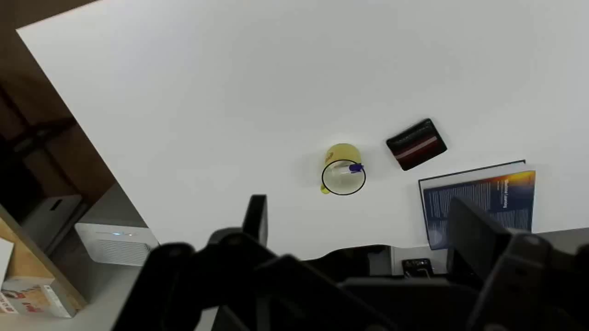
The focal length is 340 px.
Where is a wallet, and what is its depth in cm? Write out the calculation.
Location: (416, 145)
Endpoints: (395, 157), (438, 133)
Span in the image = √((438 - 395)² + (157 - 133)²) = 49 px
Actual span ≈ 10.5 cm
Depth = focal length × actual span / span in the image = 340 × 10.5 / 49 = 72.9 cm
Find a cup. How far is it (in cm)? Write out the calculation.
Location: (342, 175)
Endpoints: (342, 195), (346, 143)
Span in the image = √((346 - 342)² + (195 - 143)²) = 52 px
Actual span ≈ 12.1 cm
Depth = focal length × actual span / span in the image = 340 × 12.1 / 52 = 79.1 cm
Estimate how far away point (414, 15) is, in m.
0.631
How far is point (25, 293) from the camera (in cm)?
133.5
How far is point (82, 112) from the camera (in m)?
0.819
